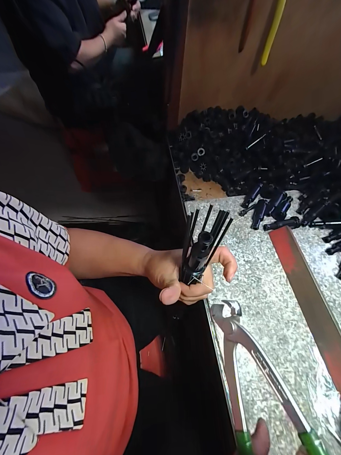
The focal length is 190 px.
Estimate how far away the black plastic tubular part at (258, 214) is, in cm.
38.9
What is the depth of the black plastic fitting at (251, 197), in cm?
41.2
